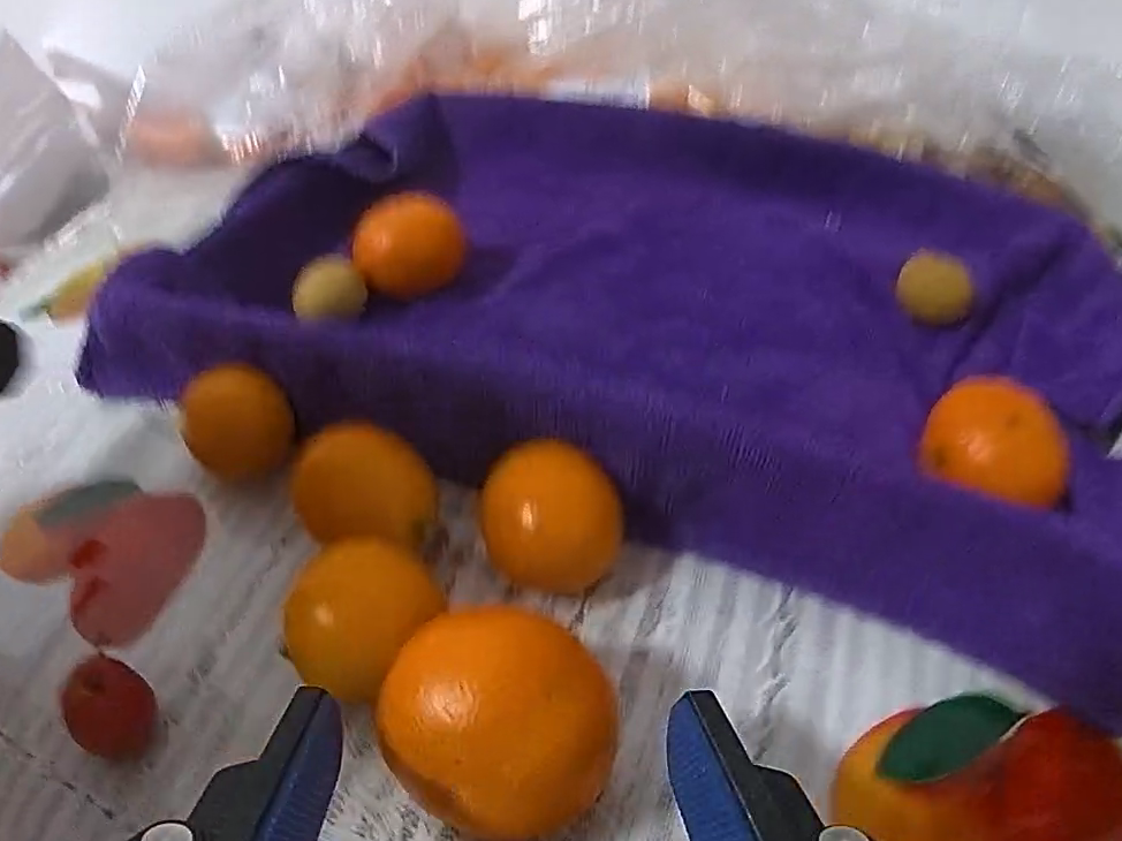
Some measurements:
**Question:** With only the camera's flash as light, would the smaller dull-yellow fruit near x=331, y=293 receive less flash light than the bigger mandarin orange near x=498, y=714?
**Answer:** yes

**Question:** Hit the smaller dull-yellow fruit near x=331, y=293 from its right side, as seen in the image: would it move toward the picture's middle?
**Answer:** no

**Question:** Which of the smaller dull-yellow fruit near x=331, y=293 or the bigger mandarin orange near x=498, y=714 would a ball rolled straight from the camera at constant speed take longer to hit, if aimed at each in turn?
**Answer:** the smaller dull-yellow fruit

